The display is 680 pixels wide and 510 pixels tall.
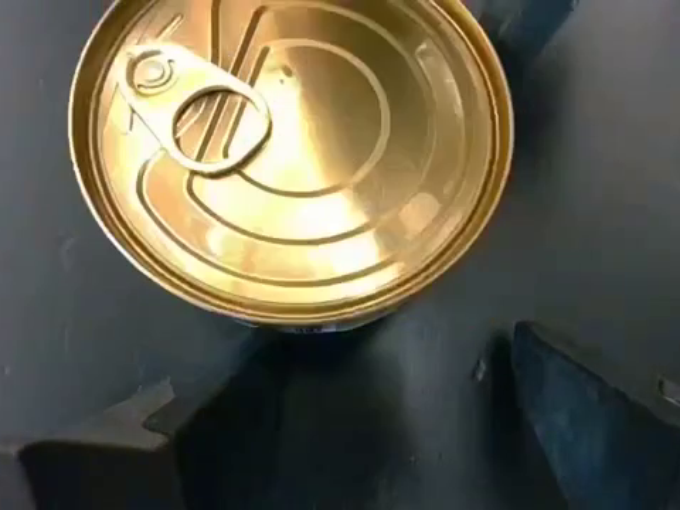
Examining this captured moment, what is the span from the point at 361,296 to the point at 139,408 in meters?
0.042

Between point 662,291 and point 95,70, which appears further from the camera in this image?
point 662,291

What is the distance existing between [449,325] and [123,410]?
0.255 ft

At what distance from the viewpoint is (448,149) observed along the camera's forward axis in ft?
0.304

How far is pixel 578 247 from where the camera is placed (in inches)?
4.85

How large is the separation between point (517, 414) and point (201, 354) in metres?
0.078

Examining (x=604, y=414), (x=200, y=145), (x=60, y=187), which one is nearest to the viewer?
(x=604, y=414)

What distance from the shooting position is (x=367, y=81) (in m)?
0.095

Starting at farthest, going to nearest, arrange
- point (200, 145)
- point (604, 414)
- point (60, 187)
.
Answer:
point (60, 187) > point (200, 145) > point (604, 414)

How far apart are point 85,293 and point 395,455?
8.5 centimetres

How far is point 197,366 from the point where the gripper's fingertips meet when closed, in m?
0.048

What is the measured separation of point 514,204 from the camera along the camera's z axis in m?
0.126

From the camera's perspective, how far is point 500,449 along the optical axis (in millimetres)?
108

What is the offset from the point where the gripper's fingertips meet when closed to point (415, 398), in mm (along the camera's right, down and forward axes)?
(4, 15, 2)

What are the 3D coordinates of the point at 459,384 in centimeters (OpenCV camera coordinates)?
(3.0, 3.2, 11.2)

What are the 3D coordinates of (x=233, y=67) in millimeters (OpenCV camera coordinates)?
(-22, -38, 93)

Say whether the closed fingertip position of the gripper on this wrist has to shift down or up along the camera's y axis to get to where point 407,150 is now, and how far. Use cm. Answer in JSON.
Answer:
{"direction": "up", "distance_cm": 4.1}

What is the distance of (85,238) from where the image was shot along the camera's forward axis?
0.117 metres

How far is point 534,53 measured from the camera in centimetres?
13.9

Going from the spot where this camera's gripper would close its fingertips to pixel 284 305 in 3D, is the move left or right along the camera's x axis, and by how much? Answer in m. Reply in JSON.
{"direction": "left", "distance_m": 0.025}

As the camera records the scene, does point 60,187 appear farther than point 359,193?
Yes

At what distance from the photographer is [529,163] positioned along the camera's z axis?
0.423 feet

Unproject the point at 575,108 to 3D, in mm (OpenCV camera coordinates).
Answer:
(71, -44, 135)

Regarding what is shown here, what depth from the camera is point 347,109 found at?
94mm

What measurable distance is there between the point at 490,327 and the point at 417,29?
73mm

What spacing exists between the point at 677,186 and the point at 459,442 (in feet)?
0.322

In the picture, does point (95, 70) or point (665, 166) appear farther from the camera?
point (665, 166)
